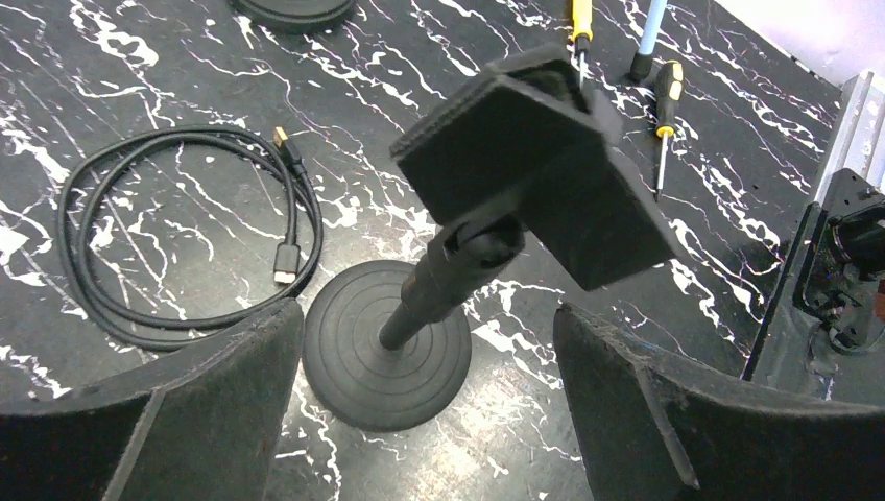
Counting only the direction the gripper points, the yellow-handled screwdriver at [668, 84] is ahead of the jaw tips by 0.323 m.
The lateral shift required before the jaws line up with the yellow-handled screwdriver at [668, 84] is 0.229 m to the right.
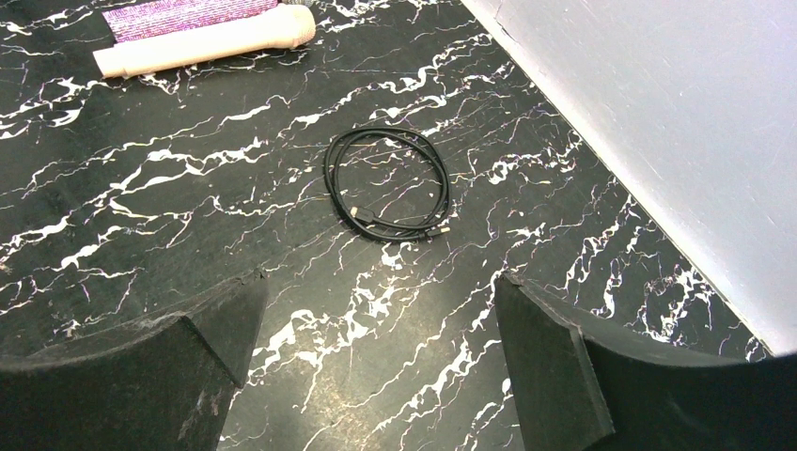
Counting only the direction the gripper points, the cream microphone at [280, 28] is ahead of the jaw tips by 0.401 m.
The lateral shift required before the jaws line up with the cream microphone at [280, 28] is 0.125 m to the left.
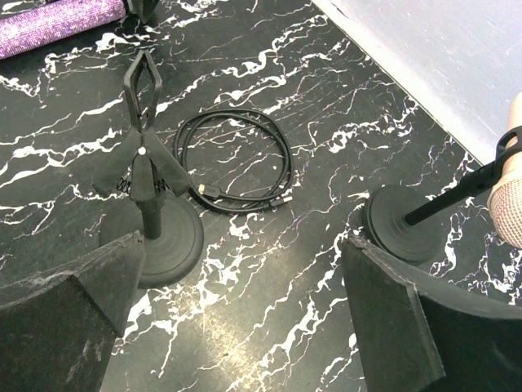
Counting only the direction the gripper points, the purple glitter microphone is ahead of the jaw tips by 0.351 m.
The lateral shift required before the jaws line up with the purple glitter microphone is 0.260 m to the left.
